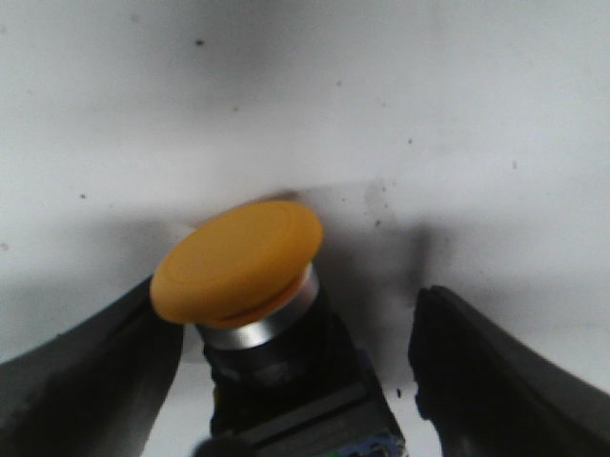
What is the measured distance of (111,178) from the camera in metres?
0.106

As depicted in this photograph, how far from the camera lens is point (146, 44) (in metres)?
0.099

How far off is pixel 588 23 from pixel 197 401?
13.6cm

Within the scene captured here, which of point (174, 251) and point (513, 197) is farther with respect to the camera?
point (513, 197)

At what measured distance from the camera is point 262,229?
9.6 cm

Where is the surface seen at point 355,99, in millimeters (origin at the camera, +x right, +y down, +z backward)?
(11, -25, -109)

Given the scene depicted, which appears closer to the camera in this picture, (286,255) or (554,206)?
(286,255)

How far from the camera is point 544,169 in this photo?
0.121 meters

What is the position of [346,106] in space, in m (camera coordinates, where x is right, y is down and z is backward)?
(0.010, -0.024, -0.109)

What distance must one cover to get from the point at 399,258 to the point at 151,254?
0.062m

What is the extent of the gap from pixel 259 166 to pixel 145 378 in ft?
0.168

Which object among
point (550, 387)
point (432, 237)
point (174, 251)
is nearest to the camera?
point (550, 387)

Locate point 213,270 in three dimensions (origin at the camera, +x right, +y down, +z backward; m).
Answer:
(-0.018, 0.012, -0.089)

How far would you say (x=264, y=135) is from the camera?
0.355 feet

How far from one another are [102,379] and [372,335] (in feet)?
0.234

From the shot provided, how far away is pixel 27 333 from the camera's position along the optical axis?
112 mm

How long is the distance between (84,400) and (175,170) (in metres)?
0.051

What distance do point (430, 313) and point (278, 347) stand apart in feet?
0.116

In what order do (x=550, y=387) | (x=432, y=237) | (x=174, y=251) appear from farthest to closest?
(x=432, y=237), (x=174, y=251), (x=550, y=387)

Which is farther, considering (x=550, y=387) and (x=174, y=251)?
(x=174, y=251)

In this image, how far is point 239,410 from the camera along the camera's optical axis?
0.324 ft

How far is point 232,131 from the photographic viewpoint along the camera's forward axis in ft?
0.351

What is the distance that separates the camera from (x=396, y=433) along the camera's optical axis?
3.96 inches
